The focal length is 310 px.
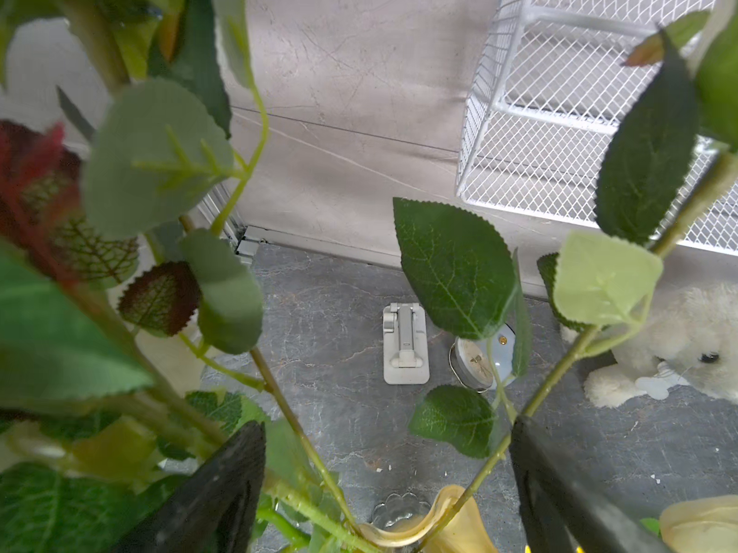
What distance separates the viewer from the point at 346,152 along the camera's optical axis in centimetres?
37.7

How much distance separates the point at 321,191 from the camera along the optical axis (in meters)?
0.450

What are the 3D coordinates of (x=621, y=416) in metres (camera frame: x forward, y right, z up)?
(0.429, 0.363, -0.188)

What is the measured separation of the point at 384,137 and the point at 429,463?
38.8cm

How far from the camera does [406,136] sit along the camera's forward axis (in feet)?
1.105

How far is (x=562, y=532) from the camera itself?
77mm

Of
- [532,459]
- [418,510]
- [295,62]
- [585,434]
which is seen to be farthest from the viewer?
[585,434]

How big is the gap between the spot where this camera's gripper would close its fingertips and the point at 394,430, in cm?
36.3

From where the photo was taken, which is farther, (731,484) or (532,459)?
(731,484)

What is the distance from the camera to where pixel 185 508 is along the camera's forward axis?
67 millimetres

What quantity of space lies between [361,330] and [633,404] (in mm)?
413

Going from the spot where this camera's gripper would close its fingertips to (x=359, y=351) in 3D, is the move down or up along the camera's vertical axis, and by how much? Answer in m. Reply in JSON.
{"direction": "down", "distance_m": 0.057}

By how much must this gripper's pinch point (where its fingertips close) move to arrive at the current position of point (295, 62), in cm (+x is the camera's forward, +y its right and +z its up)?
(20.0, -7.6, 24.1)

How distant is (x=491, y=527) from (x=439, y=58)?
490mm

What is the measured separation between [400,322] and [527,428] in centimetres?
37.9

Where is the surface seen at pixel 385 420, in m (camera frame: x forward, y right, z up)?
(0.431, 0.024, -0.185)

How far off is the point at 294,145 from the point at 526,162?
10.82 inches

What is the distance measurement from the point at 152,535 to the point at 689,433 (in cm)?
63.3

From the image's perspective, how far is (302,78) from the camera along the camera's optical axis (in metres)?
0.309

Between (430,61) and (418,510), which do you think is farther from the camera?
(418,510)

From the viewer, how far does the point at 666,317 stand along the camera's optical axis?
30.7 centimetres

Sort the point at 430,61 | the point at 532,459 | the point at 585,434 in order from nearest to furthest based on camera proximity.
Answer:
1. the point at 532,459
2. the point at 430,61
3. the point at 585,434

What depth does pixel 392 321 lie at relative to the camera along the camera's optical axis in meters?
0.471

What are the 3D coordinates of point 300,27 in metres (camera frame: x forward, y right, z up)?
(0.268, -0.060, 0.205)

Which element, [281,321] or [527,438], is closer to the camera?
[527,438]

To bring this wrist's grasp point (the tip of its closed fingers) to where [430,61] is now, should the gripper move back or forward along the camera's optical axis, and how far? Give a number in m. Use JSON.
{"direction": "forward", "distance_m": 0.166}

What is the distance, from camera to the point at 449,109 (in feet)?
0.976
